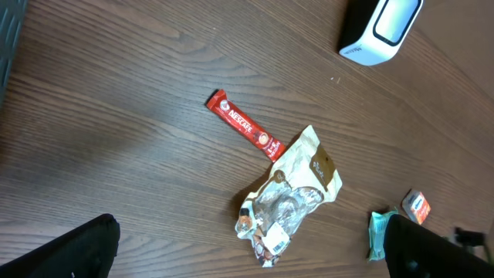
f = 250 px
Ignore everything else; how wide is the white label near (276, 239)? Reply in plain English.
The width across the white label near (276, 239) works out to 3.9 centimetres.
i need the depth for the white label near (276, 239)
Reply in plain English.
The z-distance from the camera to the white label near (276, 239) is 41.7 centimetres.
